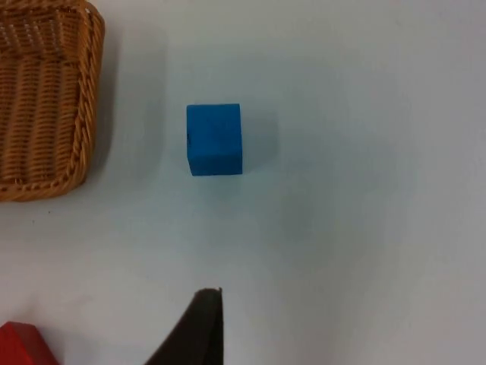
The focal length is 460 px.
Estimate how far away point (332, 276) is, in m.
0.416
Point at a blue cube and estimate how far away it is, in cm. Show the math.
Location: (214, 138)
Edges: (213, 104), (215, 174)
Apparent span = sqrt((215 - 213)**2 + (174 - 104)**2) = 70 px
Physical span ~ 6.6 cm
Distance from the camera = focal length * physical span / apparent span = 460 * 6.6 / 70 = 43.4 cm
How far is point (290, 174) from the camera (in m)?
0.447
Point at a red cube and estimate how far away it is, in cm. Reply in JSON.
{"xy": [23, 344], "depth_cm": 35.5}
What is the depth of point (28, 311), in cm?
40.7
